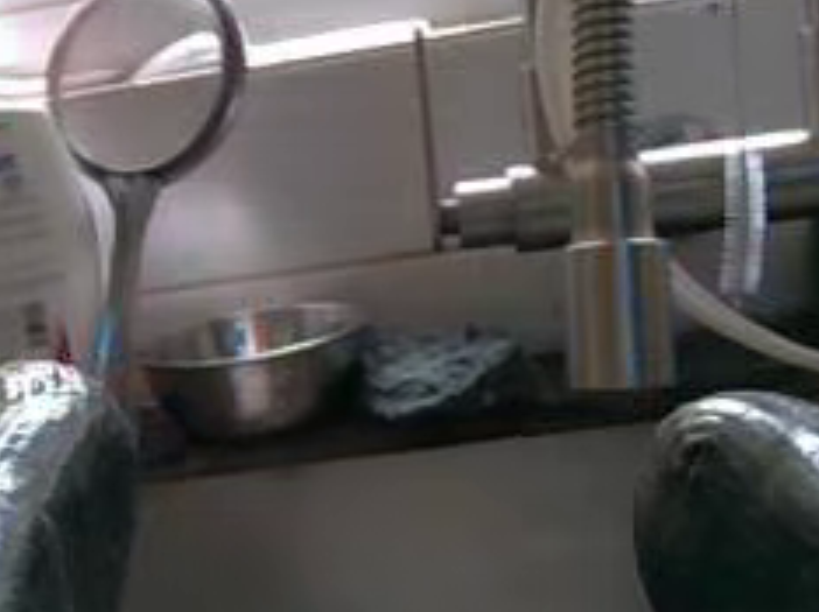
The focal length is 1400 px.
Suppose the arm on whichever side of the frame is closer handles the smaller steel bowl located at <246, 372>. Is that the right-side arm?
no
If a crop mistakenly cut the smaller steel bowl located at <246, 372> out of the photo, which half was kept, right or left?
right
